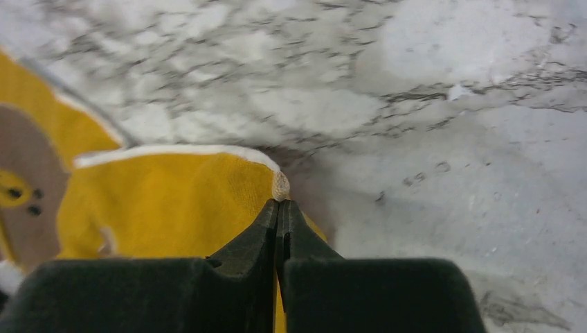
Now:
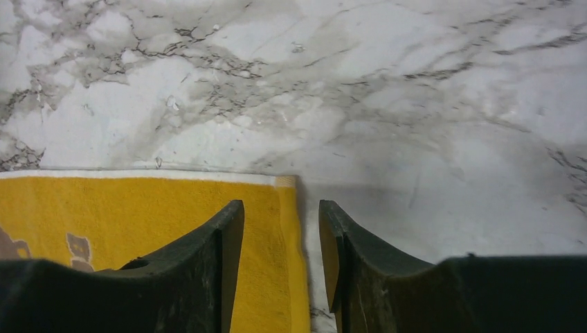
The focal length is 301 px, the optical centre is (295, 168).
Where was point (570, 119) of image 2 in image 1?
out of view
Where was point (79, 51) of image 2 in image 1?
out of view
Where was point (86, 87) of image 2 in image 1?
out of view
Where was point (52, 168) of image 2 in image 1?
out of view
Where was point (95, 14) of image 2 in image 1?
out of view
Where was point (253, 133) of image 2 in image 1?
out of view
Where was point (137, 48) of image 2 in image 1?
out of view
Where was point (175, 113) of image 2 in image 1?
out of view
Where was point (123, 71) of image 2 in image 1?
out of view
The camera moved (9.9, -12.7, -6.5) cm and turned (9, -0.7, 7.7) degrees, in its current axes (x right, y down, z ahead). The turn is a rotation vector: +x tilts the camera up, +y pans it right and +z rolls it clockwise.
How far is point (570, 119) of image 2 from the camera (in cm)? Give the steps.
Same point in image 1: out of view, so can't triangulate
Depth by eye: about 13.3 cm
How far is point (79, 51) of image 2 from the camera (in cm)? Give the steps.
Same point in image 1: out of view, so can't triangulate
Depth by eye: about 23.2 cm
